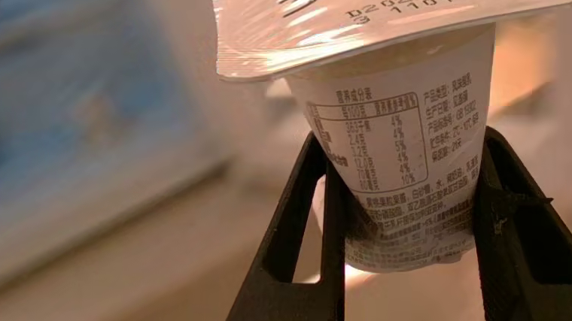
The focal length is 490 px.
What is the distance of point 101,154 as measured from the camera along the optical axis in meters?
0.583

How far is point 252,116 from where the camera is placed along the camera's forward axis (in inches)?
19.29

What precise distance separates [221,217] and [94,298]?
0.443 ft

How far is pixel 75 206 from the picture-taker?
0.527 m

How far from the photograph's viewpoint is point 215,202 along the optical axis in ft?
1.783

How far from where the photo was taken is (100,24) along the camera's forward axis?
2.160ft

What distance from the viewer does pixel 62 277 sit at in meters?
0.514

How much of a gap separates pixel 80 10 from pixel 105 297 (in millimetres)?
363

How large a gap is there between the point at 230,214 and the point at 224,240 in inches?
1.42

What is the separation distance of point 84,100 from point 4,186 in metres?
0.148

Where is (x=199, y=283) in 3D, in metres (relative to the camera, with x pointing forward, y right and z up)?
(0.481, -0.080, -0.117)

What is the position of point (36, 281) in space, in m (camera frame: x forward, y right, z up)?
(0.521, -0.241, -0.119)

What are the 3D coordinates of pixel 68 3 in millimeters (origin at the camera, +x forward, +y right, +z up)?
(639, -260, 191)

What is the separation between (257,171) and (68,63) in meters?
0.311

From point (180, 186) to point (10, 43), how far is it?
10.89 inches

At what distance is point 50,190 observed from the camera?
0.552 m

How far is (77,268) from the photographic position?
1.702 ft

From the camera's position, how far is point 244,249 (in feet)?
1.595
